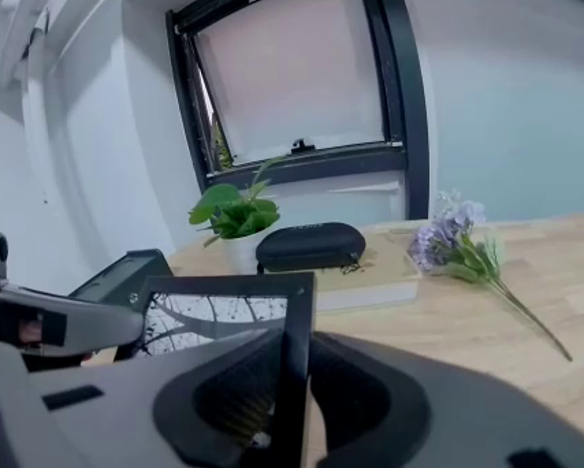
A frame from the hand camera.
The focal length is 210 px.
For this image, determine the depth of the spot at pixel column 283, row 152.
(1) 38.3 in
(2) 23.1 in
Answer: (1)
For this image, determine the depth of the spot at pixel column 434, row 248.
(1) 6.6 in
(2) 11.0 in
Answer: (2)
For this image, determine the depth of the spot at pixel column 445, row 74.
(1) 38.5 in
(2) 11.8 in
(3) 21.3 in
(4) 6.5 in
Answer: (3)
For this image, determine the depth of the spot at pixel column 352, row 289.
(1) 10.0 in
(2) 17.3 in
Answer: (1)
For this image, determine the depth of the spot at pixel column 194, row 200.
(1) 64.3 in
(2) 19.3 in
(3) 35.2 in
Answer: (3)
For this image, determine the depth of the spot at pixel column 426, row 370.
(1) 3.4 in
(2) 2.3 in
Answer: (2)
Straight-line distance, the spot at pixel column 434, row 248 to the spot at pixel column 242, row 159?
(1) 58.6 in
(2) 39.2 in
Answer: (2)
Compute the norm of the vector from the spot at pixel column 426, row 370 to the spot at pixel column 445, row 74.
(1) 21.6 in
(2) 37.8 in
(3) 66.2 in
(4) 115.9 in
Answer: (2)
